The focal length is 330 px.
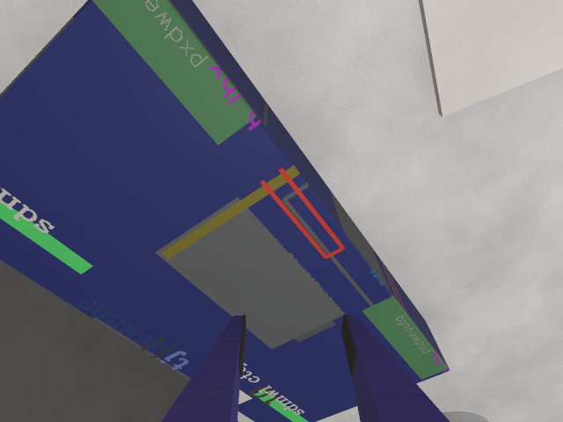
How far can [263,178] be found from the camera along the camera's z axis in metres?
0.116

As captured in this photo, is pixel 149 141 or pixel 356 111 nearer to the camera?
pixel 149 141

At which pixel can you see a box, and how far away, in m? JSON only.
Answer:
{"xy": [190, 211], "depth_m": 0.123}

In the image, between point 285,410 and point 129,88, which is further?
point 285,410

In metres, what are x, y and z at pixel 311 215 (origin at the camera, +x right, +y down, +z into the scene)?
(0.012, 0.002, 0.125)

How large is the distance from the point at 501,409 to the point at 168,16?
1.178 feet

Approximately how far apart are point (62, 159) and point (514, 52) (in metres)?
0.169

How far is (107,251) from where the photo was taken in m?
0.132

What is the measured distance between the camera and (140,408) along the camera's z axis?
0.525 m

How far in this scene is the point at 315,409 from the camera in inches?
7.89

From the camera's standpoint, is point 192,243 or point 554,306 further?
point 554,306

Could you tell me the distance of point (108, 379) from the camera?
492 mm

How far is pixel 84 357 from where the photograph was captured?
18.52 inches

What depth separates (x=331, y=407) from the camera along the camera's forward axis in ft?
0.655

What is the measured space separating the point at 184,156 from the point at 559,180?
175 millimetres

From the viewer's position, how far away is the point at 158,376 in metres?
0.587

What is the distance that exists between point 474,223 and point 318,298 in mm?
94

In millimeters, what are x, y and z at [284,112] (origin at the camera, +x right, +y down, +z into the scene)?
(1, -41, 139)
